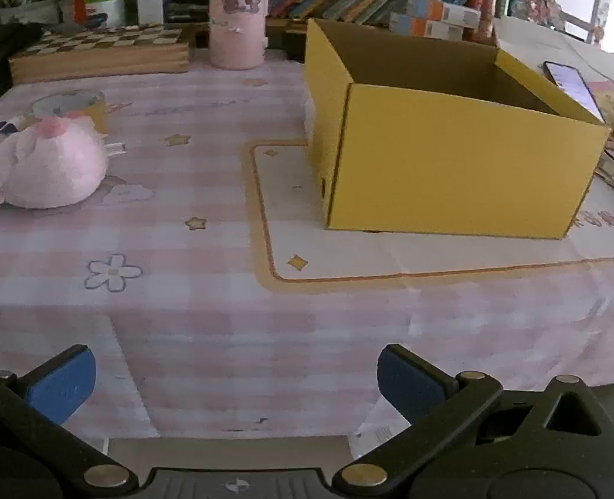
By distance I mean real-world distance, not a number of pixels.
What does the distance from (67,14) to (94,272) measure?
791 millimetres

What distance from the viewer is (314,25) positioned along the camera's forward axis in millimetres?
410

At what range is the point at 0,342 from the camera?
10.33 inches

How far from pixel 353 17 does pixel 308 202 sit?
0.604 m

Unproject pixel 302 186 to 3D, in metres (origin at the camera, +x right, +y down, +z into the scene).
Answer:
(-0.004, -0.055, 0.382)

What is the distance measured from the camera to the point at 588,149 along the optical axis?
30.9 centimetres

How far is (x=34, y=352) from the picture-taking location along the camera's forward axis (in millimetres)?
273

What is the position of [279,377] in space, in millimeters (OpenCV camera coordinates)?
(-19, 96, 319)

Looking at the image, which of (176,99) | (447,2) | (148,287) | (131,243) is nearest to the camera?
(148,287)

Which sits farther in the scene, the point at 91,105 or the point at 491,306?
the point at 91,105

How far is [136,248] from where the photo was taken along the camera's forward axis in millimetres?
299

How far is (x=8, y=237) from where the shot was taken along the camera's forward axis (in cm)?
28.8

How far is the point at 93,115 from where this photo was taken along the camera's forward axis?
1.279ft

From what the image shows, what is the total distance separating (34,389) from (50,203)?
270 mm

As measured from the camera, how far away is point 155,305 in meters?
0.263

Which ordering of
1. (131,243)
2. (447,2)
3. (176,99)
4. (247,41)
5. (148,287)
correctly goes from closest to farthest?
(148,287)
(131,243)
(176,99)
(247,41)
(447,2)

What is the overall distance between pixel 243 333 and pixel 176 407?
0.118 m

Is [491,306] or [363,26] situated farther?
[363,26]

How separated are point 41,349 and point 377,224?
0.272 m

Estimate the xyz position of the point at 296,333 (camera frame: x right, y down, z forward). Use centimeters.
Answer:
(-0.6, 5.6, 28.8)

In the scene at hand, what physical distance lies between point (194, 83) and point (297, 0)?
0.348 meters

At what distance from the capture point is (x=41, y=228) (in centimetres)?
30.1

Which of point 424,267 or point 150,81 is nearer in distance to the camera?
point 424,267
